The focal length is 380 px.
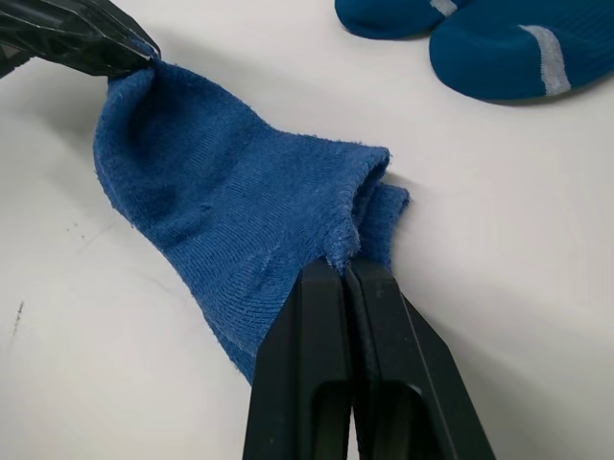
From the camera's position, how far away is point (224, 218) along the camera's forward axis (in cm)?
14.9

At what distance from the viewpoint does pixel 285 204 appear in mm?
139

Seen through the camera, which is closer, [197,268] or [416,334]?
[416,334]

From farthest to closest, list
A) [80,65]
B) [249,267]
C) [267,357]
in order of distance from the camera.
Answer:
1. [80,65]
2. [249,267]
3. [267,357]

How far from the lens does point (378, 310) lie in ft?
0.223

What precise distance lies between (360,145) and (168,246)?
0.087m

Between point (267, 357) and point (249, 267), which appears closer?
point (267, 357)

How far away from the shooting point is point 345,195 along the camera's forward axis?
11.2 centimetres

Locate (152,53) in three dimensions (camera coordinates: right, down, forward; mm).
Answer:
(-68, -78, 164)

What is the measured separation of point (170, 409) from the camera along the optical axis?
133 millimetres

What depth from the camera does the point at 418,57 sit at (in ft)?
0.612

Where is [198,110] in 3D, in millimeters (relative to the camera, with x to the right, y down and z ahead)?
(-51, -56, 178)

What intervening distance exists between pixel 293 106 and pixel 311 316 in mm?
143

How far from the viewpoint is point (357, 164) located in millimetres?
134

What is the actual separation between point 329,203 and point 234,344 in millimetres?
58

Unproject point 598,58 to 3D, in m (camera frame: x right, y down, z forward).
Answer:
(0.118, -0.069, 0.150)

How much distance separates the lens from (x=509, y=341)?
0.387 feet

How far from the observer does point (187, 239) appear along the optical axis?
5.93 inches

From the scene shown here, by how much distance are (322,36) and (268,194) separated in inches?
4.62

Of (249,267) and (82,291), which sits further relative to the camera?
(82,291)

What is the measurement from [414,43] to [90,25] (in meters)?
0.150

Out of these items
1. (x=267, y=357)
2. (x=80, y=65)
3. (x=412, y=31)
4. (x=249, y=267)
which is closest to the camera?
(x=267, y=357)
